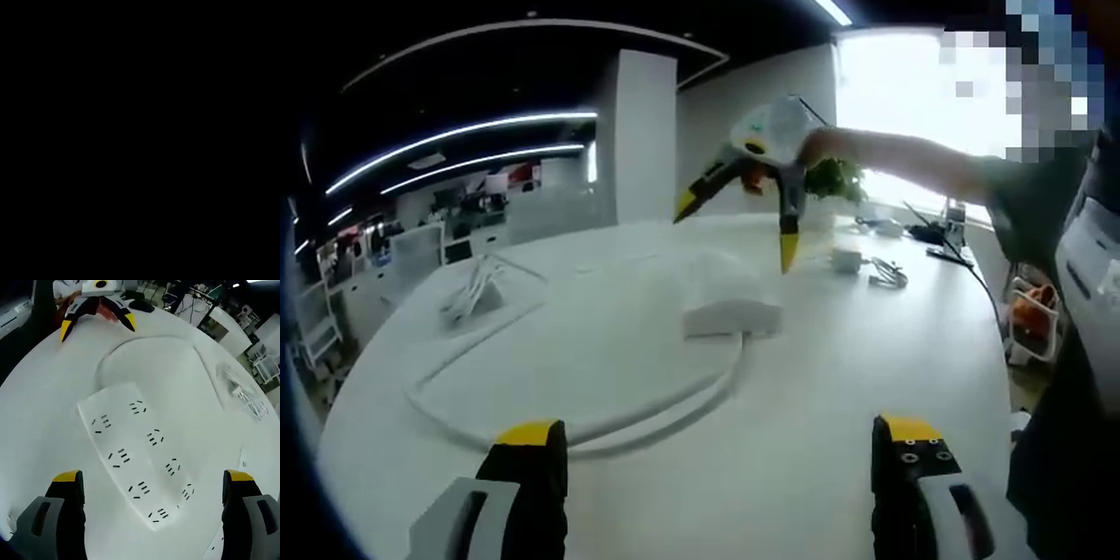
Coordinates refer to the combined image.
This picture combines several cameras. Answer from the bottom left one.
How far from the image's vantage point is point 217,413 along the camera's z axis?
0.780ft

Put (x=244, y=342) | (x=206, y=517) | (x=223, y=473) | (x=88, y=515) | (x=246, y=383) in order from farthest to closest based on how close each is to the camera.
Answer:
(x=244, y=342)
(x=246, y=383)
(x=223, y=473)
(x=206, y=517)
(x=88, y=515)

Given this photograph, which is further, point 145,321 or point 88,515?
point 145,321

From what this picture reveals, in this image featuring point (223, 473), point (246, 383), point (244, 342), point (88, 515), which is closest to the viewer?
point (88, 515)

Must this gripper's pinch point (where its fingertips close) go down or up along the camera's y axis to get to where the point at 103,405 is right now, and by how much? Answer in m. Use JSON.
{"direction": "up", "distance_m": 0.074}

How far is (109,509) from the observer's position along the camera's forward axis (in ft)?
0.438

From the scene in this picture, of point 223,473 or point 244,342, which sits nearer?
point 223,473

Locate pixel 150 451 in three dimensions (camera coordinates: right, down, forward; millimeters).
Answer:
(13, 38, 149)

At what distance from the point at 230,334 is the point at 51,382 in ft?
6.768

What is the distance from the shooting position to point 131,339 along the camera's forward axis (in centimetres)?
25.0

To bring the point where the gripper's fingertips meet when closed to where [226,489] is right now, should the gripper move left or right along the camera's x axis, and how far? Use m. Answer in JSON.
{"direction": "right", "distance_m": 0.046}

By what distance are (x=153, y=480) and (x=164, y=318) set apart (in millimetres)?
506

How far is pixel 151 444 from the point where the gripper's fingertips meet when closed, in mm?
38

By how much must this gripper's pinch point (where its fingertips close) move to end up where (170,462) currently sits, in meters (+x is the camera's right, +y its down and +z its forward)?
(0.014, 0.001, 0.027)

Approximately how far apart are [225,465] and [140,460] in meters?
0.191

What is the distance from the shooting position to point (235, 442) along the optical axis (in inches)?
8.96

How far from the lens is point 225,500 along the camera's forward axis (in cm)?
6.6

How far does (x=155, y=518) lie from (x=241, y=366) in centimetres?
67.6

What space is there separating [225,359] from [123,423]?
48.0 centimetres

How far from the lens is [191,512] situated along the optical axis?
15.4 centimetres

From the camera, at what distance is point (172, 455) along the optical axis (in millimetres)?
159

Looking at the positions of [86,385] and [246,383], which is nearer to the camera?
[86,385]

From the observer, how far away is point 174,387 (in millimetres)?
228

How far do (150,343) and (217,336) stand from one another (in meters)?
1.907

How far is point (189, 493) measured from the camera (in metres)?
0.143

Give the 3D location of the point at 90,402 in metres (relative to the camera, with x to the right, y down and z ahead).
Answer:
(-0.067, -0.023, 0.155)

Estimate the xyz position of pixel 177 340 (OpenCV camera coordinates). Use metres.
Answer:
(0.103, -0.238, 0.299)
